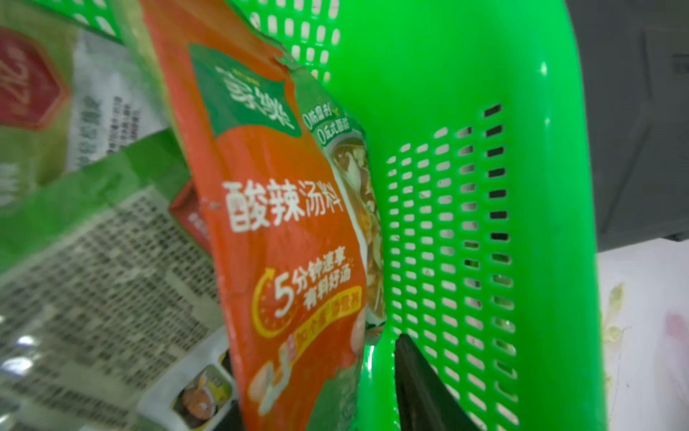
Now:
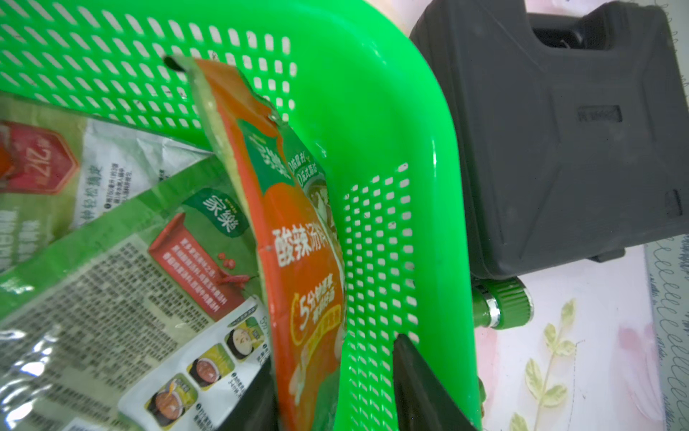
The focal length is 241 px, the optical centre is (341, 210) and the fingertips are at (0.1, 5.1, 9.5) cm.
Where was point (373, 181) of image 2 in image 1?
[436, 136]
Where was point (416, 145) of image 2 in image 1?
[518, 77]
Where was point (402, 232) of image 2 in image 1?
[486, 195]
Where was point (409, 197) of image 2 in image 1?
[503, 148]
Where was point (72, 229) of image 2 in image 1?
[63, 177]
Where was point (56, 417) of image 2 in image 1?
[57, 428]
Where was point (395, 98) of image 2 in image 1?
[491, 16]
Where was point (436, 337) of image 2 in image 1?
[545, 324]
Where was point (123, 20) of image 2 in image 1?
out of view
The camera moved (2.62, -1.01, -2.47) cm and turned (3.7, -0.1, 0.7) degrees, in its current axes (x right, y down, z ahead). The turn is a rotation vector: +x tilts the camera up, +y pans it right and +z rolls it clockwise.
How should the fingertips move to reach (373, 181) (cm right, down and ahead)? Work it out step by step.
In image 1: (436, 136)
Lens distortion: small
Corrected for the turn = (436, 136) rotated by (-3.7, 0.1, -0.7) degrees = (434, 152)
Parallax in x = 434 - 373 = 61 px
Pixels from centre = 434 - 341 = 93 px
Depth = (focal length × move right - pixels from centre × move ahead) / parallax = (241 × 2.62 - 93 × (-2.47)) / 61 = (631.42 - (-229.71)) / 61 = 861.13 / 61 = 14.1 cm
Right of the camera = (x - centre x) × depth / focal length = (373 - 341) × 14.1 / 241 = 1.9 cm
Down from the camera = (y - centre y) × depth / focal length = (181 - 210) × 14.1 / 241 = -1.7 cm
From the fingertips = (right, down, depth) - fingertips = (1.9, -1.7, 14.1) - (0.1, 5.1, 9.5) = (1.8, -6.8, 4.6) cm
Would the fingertips close on that exact spot? no
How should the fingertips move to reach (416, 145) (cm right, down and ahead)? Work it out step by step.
In image 1: (518, 77)
Lens distortion: small
Corrected for the turn = (518, 77) rotated by (-3.7, 0.1, -0.7) degrees = (511, 94)
Parallax in x = 511 - 416 = 95 px
Pixels from centre = 511 - 341 = 170 px
Depth = (focal length × move right - pixels from centre × move ahead) / parallax = (241 × 2.62 - 170 × (-2.47)) / 95 = (631.42 - (-419.9)) / 95 = 1051.32 / 95 = 11.1 cm
Right of the camera ≈ 3.5 cm
Down from the camera ≈ -2.8 cm
From the fingertips = (right, down, depth) - fingertips = (3.5, -2.8, 11.1) - (0.1, 5.1, 9.5) = (3.4, -7.9, 1.6) cm
Would the fingertips close on that exact spot? no
